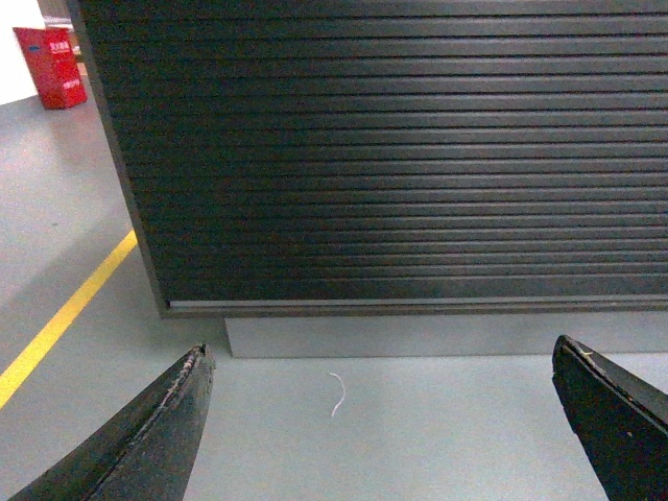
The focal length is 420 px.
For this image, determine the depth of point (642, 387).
Roughly 7.8 cm.
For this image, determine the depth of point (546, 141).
Roughly 59.2 cm.
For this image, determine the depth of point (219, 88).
Roughly 55.5 cm.
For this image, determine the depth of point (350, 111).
Roughly 57.1 cm.
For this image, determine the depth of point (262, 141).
Roughly 59.0 cm.
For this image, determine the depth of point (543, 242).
Roughly 67.2 cm.
